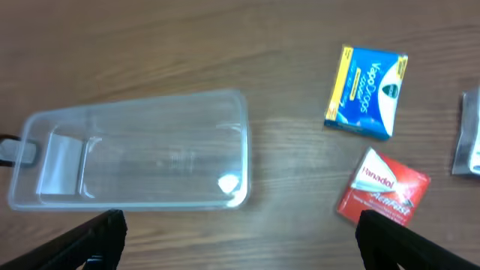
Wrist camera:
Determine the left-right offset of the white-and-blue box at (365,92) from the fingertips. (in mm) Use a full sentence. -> The side offset from the fingertips to the white-and-blue box at (365,92) works out to 162 millimetres to the right.
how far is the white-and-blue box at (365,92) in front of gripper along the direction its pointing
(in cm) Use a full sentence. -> Along the tool axis, the white-and-blue box at (365,92) sits beyond the tool tip by 23.4 centimetres.
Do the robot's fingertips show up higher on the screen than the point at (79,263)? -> Yes.
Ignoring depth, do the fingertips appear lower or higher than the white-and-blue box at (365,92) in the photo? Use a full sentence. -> The fingertips are lower in the photo.
